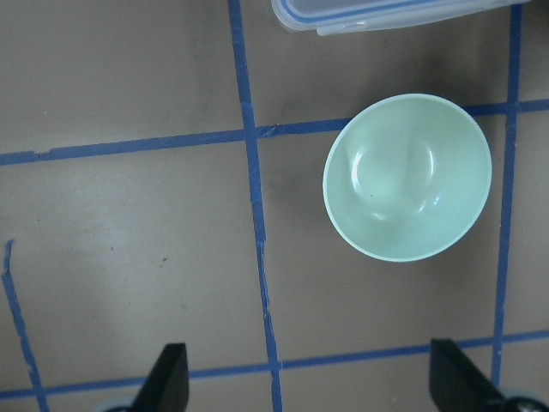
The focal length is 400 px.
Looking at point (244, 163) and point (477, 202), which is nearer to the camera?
point (477, 202)

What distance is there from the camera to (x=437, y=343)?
0.140 m

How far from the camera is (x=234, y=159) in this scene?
14.28 inches

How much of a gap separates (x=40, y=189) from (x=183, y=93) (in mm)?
158

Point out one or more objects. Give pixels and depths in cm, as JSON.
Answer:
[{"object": "green bowl", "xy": [407, 177], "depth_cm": 36.8}]

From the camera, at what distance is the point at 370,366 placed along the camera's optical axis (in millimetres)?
426

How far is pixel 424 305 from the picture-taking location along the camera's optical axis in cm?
41.0

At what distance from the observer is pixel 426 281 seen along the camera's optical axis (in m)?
0.403

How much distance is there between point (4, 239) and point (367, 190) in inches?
13.51

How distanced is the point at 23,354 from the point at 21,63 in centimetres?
28.4

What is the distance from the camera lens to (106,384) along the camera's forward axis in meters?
0.419

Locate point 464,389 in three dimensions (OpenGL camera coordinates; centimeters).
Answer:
(5.6, -5.4, -11.8)

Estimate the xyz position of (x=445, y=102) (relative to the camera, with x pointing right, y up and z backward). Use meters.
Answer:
(0.129, 0.079, -0.303)

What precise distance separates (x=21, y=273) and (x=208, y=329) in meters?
0.188

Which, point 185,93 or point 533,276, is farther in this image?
point 533,276

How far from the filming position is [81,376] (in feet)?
1.360

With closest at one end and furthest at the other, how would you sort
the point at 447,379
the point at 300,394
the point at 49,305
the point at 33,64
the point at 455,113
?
the point at 447,379, the point at 455,113, the point at 33,64, the point at 49,305, the point at 300,394

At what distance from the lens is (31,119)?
346mm
